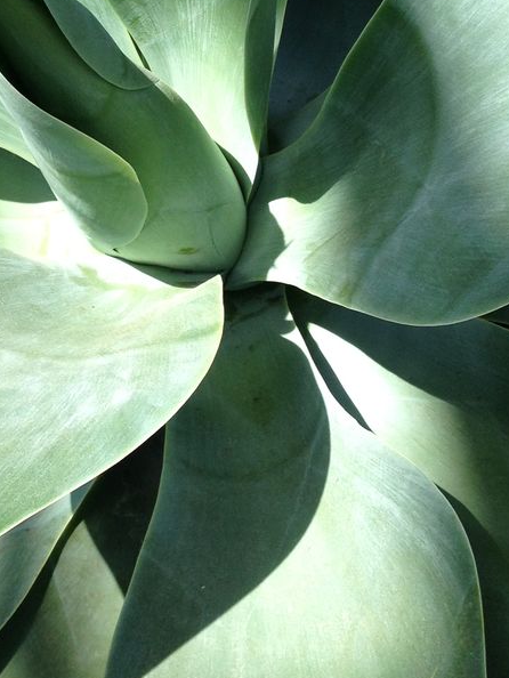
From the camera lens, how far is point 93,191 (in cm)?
67

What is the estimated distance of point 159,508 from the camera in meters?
0.71

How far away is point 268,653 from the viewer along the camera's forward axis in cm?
66

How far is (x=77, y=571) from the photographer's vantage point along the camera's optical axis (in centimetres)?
82

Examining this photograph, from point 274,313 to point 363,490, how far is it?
0.15m

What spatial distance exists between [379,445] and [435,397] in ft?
0.21

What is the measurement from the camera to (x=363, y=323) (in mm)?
788

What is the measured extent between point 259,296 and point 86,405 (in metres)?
0.21

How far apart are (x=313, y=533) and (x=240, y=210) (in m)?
0.20

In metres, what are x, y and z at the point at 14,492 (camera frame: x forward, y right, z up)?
(0.56, -0.11, -0.07)

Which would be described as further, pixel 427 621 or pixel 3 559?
pixel 3 559

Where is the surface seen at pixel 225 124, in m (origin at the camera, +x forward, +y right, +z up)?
(0.79, -0.02, 0.14)

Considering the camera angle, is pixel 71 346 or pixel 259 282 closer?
pixel 71 346

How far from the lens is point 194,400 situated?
0.76m

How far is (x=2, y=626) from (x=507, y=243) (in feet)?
1.26

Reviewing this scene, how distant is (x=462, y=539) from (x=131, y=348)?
19 centimetres

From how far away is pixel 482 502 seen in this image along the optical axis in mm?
722

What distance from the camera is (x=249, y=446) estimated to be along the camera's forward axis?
0.74 meters

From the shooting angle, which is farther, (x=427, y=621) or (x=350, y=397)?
(x=350, y=397)

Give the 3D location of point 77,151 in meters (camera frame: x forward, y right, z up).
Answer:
(0.63, -0.09, 0.09)

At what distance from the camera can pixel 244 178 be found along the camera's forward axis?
79 centimetres
